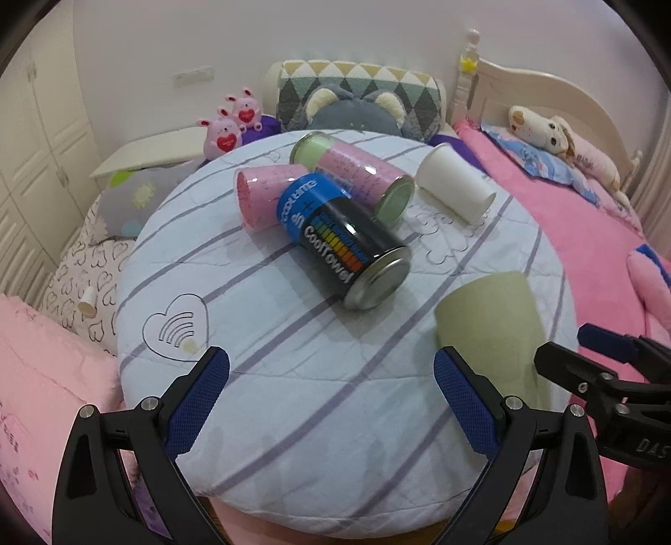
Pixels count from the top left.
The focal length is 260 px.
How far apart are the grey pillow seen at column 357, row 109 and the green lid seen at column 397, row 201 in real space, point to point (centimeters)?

Around 71.5 cm, point to point.

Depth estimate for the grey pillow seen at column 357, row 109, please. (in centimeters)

About 75.3 cm.

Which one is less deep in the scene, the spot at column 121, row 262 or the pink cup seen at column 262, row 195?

The pink cup seen at column 262, row 195 is closest.

